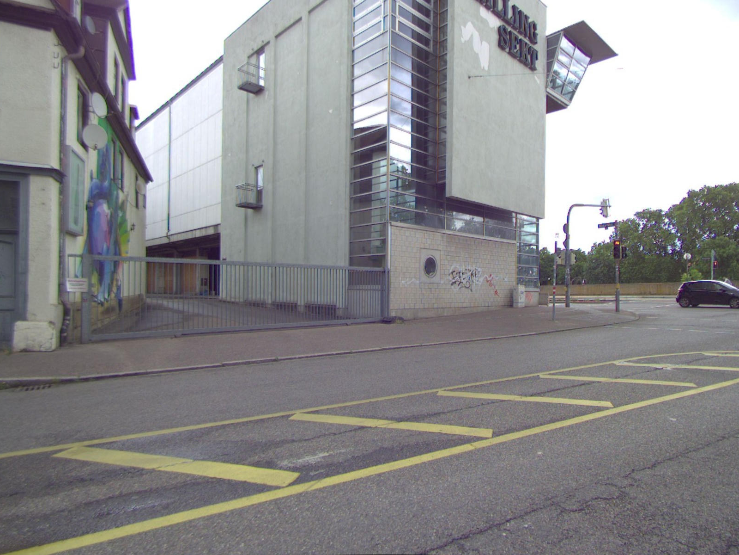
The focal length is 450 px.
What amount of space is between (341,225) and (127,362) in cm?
1165

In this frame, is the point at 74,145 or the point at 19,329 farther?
the point at 74,145

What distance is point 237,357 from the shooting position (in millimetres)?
9229

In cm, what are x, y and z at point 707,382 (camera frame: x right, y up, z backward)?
(489, -145, -634)

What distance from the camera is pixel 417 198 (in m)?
20.0

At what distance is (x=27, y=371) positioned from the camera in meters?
7.67

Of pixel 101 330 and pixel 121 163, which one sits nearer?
pixel 101 330

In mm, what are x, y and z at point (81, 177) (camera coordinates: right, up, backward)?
(-7641, 2559, -12501)

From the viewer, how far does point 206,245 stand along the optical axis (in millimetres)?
40439

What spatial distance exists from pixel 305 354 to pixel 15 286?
603cm

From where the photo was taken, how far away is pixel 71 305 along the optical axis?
11.2 meters

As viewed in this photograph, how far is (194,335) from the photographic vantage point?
1181cm

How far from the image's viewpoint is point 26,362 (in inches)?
321

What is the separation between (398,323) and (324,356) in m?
6.68

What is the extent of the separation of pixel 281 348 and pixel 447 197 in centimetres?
1241

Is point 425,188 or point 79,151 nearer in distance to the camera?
point 79,151

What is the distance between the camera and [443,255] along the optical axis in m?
19.9

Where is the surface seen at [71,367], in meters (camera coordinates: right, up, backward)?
(-5.13, -1.50, -8.10)

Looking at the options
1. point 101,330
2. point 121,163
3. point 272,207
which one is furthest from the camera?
point 272,207

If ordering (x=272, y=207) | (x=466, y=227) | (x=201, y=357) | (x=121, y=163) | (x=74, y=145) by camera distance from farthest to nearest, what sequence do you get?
(x=272, y=207)
(x=466, y=227)
(x=121, y=163)
(x=74, y=145)
(x=201, y=357)

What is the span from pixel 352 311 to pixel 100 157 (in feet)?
33.1

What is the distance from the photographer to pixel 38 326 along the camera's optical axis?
959 centimetres

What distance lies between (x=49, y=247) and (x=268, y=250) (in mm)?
13818
